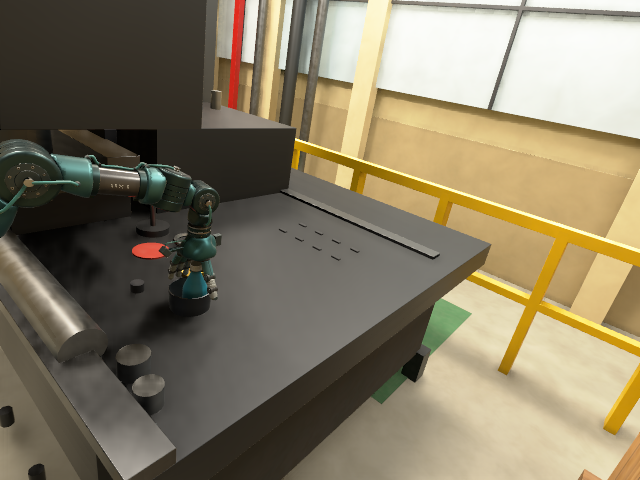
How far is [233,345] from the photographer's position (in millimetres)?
1000

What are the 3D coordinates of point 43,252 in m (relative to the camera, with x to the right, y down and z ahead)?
(-0.882, 0.040, 1.253)

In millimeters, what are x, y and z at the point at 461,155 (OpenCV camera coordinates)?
(1395, -833, 3874)

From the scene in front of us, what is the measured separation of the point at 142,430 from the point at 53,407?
2.734 ft

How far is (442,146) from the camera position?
3976 millimetres

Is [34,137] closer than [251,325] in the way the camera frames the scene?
No

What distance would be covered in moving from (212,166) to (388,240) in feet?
2.885

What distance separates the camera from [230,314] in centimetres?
111.6

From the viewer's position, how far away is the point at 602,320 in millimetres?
3260

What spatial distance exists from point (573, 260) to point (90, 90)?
3768 mm

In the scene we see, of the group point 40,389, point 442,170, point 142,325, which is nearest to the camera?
point 142,325

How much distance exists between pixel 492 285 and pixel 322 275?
1.504 m

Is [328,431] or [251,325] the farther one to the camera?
[328,431]

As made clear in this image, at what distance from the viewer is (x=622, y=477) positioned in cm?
144.2

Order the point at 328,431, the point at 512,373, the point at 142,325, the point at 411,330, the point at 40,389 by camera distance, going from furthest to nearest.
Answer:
the point at 512,373
the point at 411,330
the point at 328,431
the point at 40,389
the point at 142,325

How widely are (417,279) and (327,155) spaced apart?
5.864ft

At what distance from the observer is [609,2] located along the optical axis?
287.7cm

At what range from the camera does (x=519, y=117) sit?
3495 mm

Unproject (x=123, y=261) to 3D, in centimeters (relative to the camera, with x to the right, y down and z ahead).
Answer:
(-64.1, 7.0, 128.1)

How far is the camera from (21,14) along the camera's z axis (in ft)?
2.771

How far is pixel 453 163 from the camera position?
3.941 metres

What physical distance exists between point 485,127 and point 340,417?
10.080 feet

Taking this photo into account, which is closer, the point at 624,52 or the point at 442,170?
the point at 624,52
